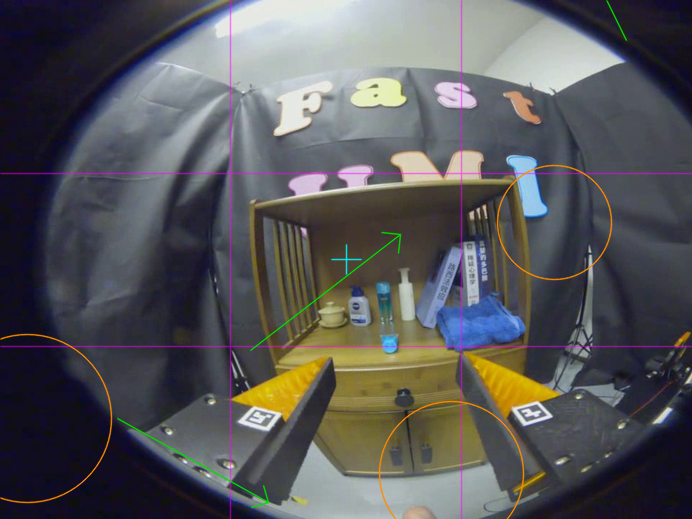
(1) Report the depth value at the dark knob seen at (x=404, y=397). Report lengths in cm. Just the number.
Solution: 37.3
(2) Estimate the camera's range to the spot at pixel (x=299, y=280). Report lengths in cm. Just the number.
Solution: 67.8
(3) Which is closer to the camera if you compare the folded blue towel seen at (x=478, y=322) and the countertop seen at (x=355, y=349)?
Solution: folded blue towel
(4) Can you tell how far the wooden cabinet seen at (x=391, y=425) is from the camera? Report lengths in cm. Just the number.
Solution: 39.6
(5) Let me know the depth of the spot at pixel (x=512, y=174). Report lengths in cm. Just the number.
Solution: 70.7
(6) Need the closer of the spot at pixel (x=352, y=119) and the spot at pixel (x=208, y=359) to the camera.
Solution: spot at pixel (x=208, y=359)
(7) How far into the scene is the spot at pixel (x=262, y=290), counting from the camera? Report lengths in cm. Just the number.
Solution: 47.8
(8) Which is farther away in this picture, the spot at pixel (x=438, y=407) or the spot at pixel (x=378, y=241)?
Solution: spot at pixel (x=378, y=241)
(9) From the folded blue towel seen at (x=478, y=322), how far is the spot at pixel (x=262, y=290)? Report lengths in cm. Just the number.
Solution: 45.8
